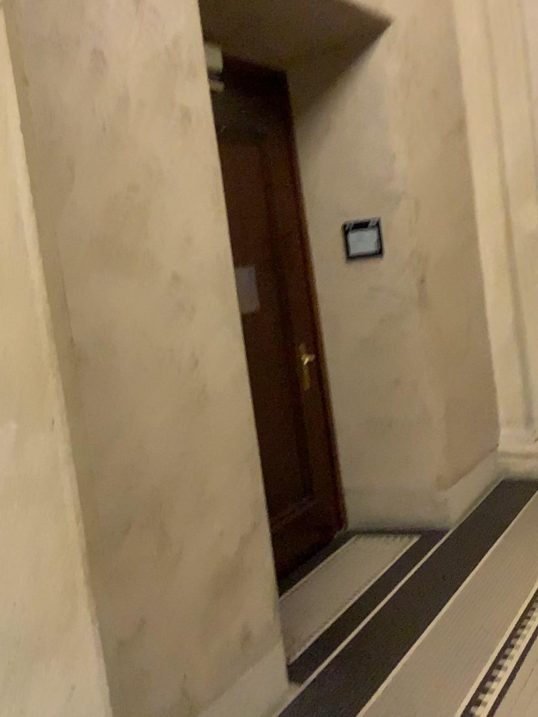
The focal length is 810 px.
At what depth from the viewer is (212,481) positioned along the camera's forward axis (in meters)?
2.60

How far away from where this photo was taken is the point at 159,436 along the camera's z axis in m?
2.40

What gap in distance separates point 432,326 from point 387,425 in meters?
0.59

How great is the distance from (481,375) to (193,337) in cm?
278

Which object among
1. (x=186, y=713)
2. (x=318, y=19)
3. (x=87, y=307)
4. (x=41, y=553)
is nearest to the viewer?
(x=41, y=553)

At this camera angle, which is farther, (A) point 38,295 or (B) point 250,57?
(B) point 250,57

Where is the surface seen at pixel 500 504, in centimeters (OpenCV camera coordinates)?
(131, 83, 454)

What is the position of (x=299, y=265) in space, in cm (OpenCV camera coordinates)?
(16, -49, 424)

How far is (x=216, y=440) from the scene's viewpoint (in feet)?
8.63

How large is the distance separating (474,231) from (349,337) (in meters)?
1.16

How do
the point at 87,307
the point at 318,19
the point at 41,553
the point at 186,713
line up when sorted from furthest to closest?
the point at 318,19 > the point at 186,713 > the point at 87,307 > the point at 41,553

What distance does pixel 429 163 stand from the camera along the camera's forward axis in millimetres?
4438

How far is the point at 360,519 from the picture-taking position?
14.9 feet

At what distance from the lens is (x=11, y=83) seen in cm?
160

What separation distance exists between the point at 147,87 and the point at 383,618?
226 centimetres

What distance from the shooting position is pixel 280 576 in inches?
153

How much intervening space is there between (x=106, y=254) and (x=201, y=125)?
2.18 feet

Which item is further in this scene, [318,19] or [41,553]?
[318,19]

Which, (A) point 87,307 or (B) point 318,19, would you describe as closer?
(A) point 87,307

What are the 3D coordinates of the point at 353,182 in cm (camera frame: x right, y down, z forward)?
(45, -94, 424)

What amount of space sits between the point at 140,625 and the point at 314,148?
2.82 metres

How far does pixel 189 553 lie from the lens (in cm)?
249

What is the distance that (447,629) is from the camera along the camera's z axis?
10.4 feet
